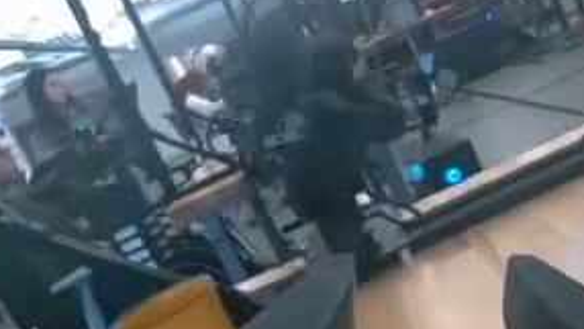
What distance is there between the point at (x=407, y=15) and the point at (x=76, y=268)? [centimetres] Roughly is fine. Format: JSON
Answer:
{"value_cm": 481}
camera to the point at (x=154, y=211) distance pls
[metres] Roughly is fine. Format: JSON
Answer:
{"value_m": 2.29}
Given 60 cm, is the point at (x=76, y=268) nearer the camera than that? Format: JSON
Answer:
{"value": false}
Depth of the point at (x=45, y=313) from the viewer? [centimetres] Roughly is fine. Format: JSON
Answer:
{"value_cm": 79}
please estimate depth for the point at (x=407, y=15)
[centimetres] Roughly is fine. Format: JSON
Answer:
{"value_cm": 526}
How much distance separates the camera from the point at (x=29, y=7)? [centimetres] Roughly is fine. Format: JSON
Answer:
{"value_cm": 478}
